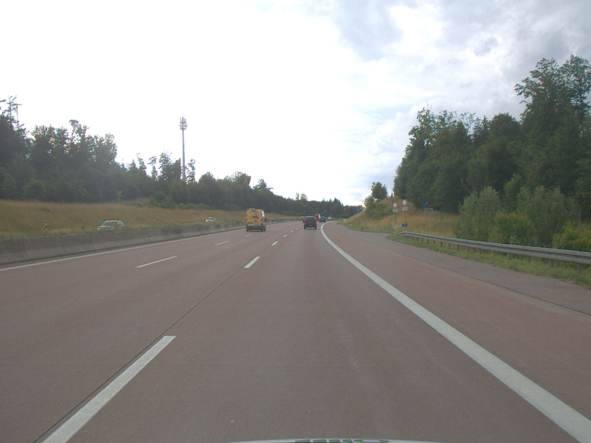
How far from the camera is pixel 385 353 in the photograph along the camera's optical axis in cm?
699

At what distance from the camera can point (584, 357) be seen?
22.3 feet

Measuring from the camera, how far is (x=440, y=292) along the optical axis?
13.1 m

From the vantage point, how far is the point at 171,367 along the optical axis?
250 inches

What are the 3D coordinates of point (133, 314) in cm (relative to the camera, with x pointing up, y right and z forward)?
(-144, -261, 971)

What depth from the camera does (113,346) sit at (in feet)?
24.0

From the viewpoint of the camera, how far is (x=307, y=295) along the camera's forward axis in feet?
41.1

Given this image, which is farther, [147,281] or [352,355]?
[147,281]

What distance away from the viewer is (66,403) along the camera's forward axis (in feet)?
16.6

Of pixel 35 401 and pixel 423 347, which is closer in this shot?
pixel 35 401

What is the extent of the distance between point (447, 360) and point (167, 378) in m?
3.09

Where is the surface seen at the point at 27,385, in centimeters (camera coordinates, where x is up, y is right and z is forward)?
(-146, -250, 563)

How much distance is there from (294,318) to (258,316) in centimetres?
67

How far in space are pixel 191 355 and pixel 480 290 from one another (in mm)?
8525

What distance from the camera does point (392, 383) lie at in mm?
5684

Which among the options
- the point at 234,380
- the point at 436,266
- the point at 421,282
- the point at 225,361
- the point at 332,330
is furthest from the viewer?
the point at 436,266

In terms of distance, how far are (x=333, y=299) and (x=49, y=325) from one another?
5318 mm

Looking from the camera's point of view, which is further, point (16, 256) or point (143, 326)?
point (16, 256)

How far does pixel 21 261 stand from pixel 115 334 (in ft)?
49.4

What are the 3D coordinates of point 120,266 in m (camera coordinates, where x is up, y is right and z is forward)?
(-1.40, -5.69, 19.56)

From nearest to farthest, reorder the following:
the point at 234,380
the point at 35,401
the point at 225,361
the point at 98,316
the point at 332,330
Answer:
the point at 35,401 → the point at 234,380 → the point at 225,361 → the point at 332,330 → the point at 98,316

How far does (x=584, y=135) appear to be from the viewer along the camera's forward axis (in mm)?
65140

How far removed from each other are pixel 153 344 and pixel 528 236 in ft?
81.1
